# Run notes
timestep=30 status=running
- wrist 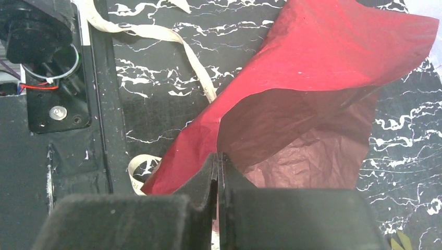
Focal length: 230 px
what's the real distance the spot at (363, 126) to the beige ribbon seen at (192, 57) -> 0.343 meters.
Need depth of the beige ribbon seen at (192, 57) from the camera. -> 0.355 meters.
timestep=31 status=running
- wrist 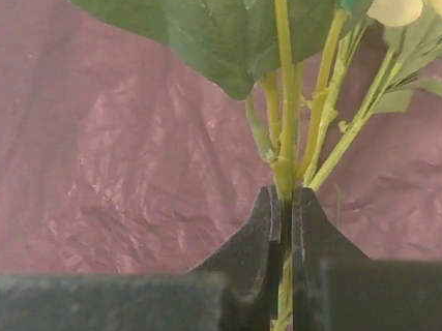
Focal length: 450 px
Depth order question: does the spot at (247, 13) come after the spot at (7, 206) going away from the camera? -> No.
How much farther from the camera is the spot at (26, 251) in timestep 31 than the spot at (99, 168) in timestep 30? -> 0.094 meters.
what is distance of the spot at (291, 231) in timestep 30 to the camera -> 0.030 meters.
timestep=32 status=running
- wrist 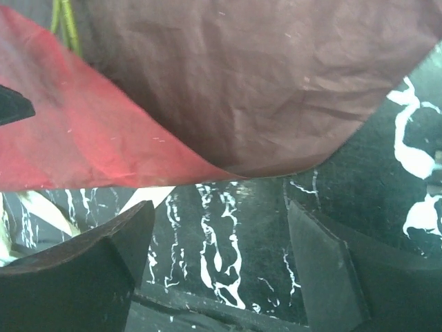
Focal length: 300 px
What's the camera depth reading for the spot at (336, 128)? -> 0.161 meters.
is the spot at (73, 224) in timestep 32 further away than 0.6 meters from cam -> No.
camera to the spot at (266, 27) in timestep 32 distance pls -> 0.174 meters.
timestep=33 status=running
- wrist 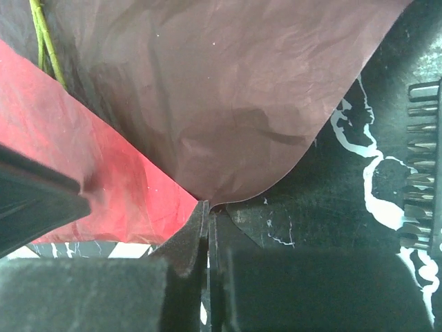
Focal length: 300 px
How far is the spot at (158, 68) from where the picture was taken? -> 0.208 meters.
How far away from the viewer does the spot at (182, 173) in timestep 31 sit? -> 0.331 meters.
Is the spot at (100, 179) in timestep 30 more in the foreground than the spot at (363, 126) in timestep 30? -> Yes.
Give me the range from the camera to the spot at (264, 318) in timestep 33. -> 0.029 meters.
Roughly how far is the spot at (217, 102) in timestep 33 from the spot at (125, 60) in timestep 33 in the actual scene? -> 0.092 meters.
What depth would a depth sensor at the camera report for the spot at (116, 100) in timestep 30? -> 0.327 meters.
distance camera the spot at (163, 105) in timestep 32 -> 0.232 meters.
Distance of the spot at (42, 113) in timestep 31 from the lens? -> 0.367 meters.
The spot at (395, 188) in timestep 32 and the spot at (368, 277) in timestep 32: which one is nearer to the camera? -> The spot at (368, 277) in timestep 32.
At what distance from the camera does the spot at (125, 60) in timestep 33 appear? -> 0.226 meters.
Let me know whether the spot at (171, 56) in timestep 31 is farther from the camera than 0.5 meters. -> No.
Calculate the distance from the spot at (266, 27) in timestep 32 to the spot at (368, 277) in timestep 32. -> 0.152 meters.
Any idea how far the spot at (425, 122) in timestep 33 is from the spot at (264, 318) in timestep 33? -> 0.134 meters.
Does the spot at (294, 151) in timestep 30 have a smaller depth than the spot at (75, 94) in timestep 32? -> No.
